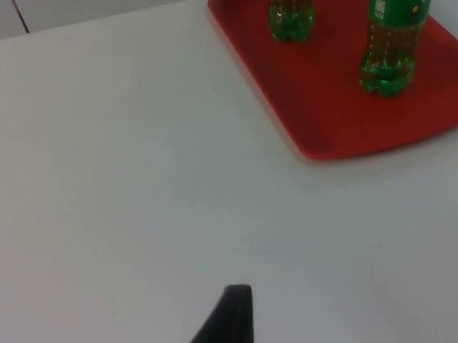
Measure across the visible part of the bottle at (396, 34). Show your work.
True size ≈ 5.2 cm
Edge pixels: (368, 30), (418, 37)
Size in pixels = sqrt((418 - 368)^2 + (37 - 30)^2) = 50 px
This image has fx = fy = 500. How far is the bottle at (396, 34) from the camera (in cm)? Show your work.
Distance from the camera = focal length * true size / size in pixels = 500 * 5.2 / 50 = 52.0 cm
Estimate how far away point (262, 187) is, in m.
0.497
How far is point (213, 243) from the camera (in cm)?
45.6
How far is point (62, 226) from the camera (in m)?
0.474
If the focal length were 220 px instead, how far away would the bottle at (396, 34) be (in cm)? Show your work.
Distance from the camera = focal length * true size / size in pixels = 220 * 5.2 / 50 = 22.9 cm
